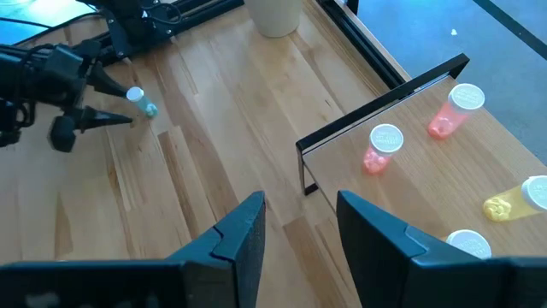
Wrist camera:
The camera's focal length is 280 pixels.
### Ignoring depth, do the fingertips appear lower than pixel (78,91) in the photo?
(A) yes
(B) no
(A)

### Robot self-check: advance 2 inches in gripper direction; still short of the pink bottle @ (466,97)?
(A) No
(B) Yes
(B)

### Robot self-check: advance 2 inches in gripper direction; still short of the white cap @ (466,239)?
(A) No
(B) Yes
(B)

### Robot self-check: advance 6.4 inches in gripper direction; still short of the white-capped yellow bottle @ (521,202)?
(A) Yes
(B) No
(B)

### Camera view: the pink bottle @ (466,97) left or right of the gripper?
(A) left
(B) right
(B)

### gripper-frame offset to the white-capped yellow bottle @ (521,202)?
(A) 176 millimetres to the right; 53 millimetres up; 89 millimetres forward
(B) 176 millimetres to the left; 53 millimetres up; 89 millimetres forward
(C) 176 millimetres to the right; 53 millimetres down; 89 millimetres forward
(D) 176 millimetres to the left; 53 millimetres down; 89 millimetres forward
(C)

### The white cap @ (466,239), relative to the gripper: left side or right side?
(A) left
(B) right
(B)

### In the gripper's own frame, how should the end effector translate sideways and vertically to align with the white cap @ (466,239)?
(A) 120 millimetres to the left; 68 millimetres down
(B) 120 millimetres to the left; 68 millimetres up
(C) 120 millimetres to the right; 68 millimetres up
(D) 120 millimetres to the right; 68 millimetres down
(D)

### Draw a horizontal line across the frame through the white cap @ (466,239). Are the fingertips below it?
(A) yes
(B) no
(B)

